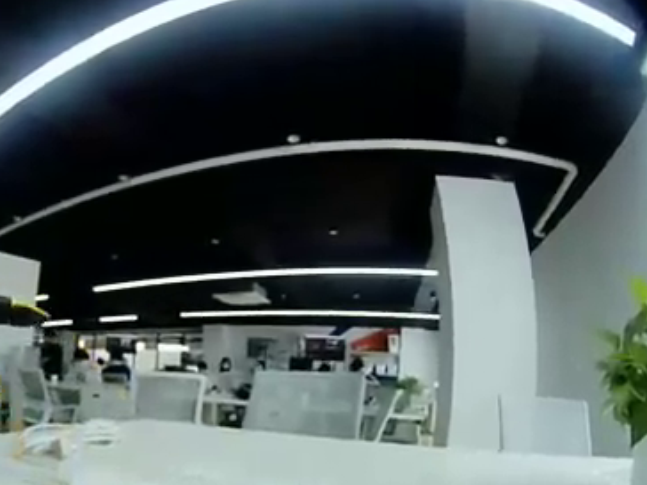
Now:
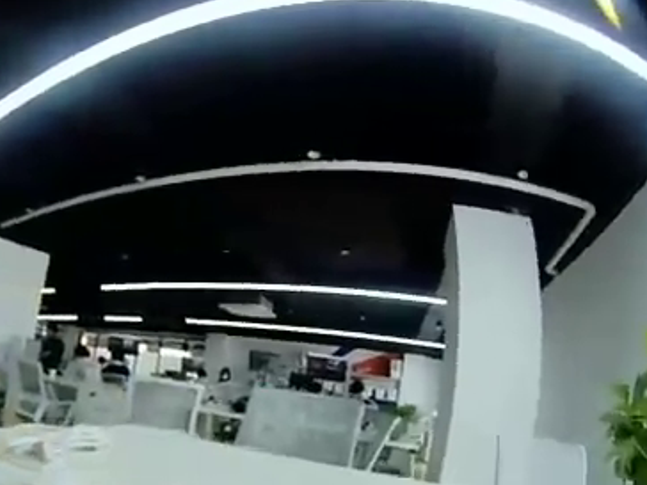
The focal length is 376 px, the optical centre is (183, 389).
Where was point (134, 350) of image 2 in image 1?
[132, 349]
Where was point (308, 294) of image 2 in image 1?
[300, 277]
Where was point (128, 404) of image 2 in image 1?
[132, 401]
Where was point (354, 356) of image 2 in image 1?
[351, 334]
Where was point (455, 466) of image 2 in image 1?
[461, 430]
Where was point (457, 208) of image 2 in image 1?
[440, 179]
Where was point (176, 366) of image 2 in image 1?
[176, 361]
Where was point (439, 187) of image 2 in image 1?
[421, 160]
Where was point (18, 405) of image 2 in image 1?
[23, 414]
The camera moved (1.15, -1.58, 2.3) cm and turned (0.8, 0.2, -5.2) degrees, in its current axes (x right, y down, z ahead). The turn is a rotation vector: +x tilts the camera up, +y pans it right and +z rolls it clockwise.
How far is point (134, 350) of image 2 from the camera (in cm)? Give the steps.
In image 1: (132, 349)
Lens distortion: small
With the camera's turn undone = (132, 349) rotated by (-0.8, -0.2, 5.2) degrees = (134, 350)
Parallax in x = 134 - 134 = 0 px, too small to triangulate
Depth: about 493.7 cm
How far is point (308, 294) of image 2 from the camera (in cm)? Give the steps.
In image 1: (300, 277)
Lens distortion: too large to triangulate
Depth: about 453.5 cm
